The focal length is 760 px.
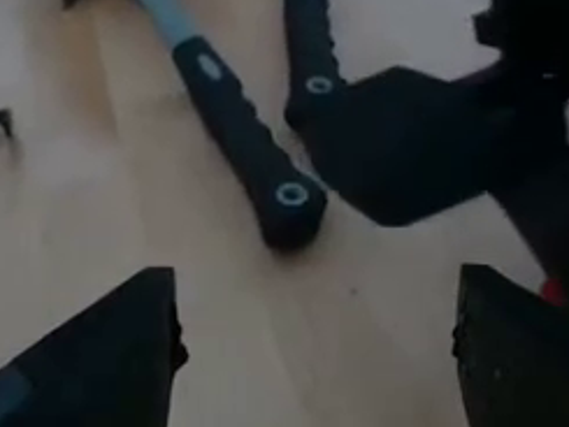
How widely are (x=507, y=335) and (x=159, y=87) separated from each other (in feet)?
1.144

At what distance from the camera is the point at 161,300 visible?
0.096m

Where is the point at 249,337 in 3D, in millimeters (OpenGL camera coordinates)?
(-14, -49, -304)

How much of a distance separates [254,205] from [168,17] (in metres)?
0.153

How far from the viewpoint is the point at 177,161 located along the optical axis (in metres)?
0.374

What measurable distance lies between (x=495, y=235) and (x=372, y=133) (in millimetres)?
156

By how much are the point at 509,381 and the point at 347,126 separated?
0.438 feet

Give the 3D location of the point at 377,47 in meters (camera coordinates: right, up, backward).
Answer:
(0.054, 0.098, -0.443)

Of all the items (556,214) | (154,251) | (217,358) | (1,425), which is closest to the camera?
(1,425)

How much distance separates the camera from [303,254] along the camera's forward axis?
1.097ft

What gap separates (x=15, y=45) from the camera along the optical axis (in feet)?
1.449

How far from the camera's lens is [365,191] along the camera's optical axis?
8.06 inches

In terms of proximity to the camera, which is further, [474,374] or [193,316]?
[193,316]

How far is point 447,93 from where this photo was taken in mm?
214

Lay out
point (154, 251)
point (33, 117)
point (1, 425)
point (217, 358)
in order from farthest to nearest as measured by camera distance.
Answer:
1. point (33, 117)
2. point (154, 251)
3. point (217, 358)
4. point (1, 425)

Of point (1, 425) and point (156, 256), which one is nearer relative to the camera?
point (1, 425)

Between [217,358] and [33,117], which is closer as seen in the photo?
[217,358]

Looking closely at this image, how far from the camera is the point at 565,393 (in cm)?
7.8

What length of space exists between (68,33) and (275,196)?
0.203 metres

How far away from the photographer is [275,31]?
1.485ft

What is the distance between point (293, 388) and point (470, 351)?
195 millimetres

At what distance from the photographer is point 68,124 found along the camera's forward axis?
392mm

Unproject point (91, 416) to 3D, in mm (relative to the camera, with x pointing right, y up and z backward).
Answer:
(-18, -19, -69)
